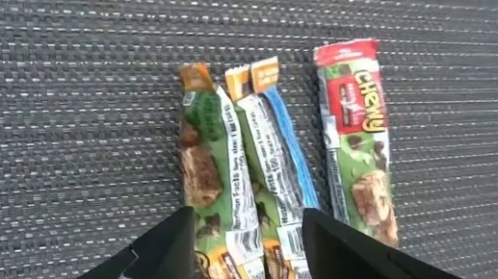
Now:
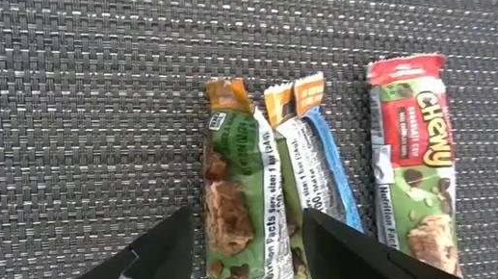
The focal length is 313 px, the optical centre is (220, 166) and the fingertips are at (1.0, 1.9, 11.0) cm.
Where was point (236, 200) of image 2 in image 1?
[206, 162]
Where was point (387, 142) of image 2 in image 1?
[332, 113]
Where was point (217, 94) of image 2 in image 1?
[188, 77]
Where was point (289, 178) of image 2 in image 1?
[249, 143]
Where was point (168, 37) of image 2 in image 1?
[145, 30]
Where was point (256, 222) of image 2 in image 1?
[224, 179]
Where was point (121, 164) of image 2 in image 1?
[111, 139]
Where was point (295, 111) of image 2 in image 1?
[252, 88]
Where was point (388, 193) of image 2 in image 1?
[335, 156]
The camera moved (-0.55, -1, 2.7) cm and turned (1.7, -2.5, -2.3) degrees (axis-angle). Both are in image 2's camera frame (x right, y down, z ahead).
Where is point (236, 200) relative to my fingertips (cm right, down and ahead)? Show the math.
Same point in image 1: (206, 162)
Lens distortion: small
Corrected for the turn = (206, 162) rotated by (-1.7, 2.5, 2.3) degrees = (220, 171)
Parallax in y = 171 − 200 = -29 px
Pixels from centre = 171 − 166 = 5 px
Depth = (focal length × move down − pixels from centre × move ahead) / parallax = (313 × (-1) − 5 × 2.7) / (-29) = (-313 − 13.5) / (-29) = -326.5 / (-29) = 11.3 cm
Right of the camera = (x − centre x) × depth / focal length = (236 − 220) × 11.3 / 313 = 0.6 cm
Down from the camera = (y − centre y) × depth / focal length = (200 − 166) × 11.3 / 313 = 1.2 cm
From the fingertips = (right, down, depth) − fingertips = (0.6, 1.2, 11.3) − (1.0, 1.9, 11.0) = (-0.4, -0.7, 0.3) cm
Between the fingers? yes
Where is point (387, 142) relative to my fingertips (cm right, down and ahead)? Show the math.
Same point in image 1: (332, 113)
Lens distortion: small
Corrected for the turn = (332, 113) rotated by (-1.7, 2.5, 2.3) degrees = (349, 127)
Parallax in x = 349 − 387 = -38 px
Pixels from centre = 349 − 220 = 129 px
Depth = (focal length × move right − pixels from centre × move ahead) / parallax = (313 × (-0.55) − 129 × 2.7) / (-38) = (-172.15 − 348.3) / (-38) = -520.45 / (-38) = 13.7 cm
Right of the camera = (x − centre x) × depth / focal length = (387 − 220) × 13.7 / 313 = 7.3 cm
Down from the camera = (y − centre y) × depth / focal length = (142 − 166) × 13.7 / 313 = -1.1 cm
From the fingertips = (right, down, depth) − fingertips = (7.3, -1.1, 13.7) − (1.0, 1.9, 11.0) = (6.3, -3.0, 2.7) cm
Between the fingers? no
